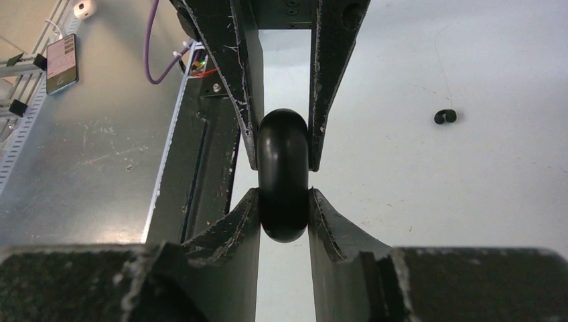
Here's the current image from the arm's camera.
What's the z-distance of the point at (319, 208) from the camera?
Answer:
Its depth is about 4.5 inches.
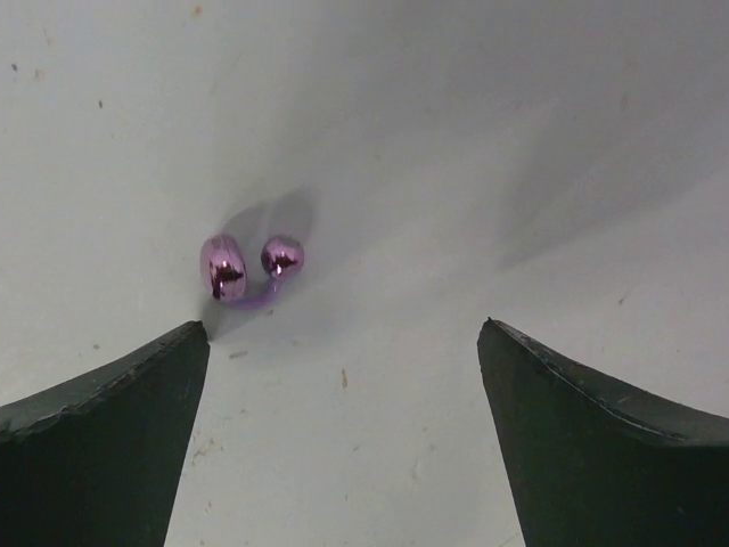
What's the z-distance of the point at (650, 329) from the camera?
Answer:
Its depth is about 7.7 inches.
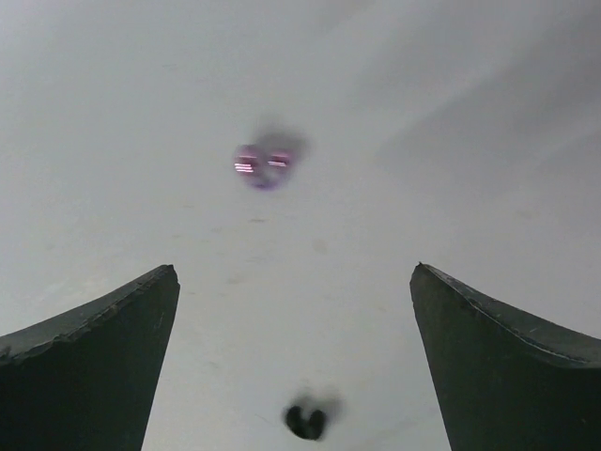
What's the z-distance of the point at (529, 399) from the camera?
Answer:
Its depth is about 3.0 inches.
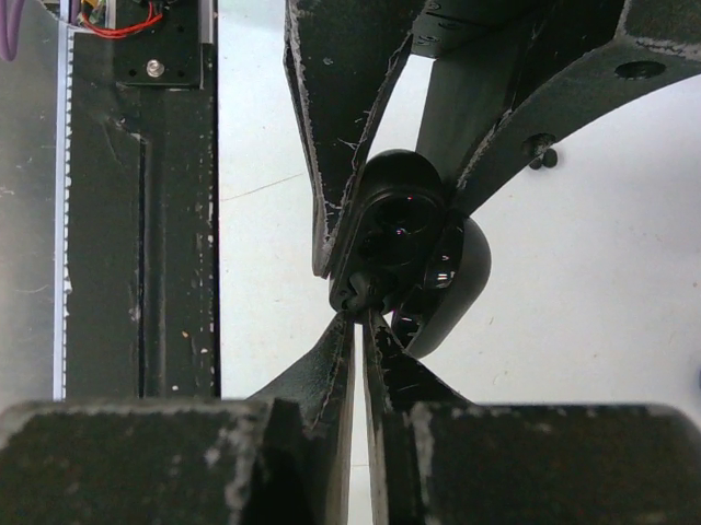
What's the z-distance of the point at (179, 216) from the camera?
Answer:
Its depth is about 16.0 inches.
